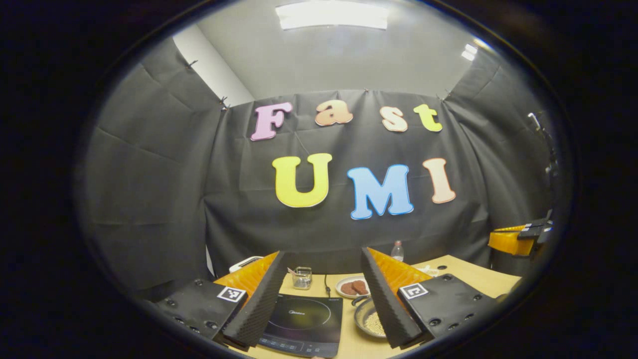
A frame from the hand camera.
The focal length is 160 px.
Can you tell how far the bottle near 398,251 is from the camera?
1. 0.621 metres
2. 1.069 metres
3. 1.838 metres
1
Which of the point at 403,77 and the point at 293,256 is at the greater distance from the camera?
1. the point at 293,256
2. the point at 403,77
2
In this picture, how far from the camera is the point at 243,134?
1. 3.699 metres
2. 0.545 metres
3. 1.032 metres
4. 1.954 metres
3
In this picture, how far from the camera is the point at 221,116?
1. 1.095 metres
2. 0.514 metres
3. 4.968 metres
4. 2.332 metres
1
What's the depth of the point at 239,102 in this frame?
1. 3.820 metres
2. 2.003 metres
2
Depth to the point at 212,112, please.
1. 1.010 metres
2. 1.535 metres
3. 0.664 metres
1
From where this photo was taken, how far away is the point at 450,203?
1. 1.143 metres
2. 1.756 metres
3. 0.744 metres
3
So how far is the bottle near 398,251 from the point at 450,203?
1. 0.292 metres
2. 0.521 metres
2
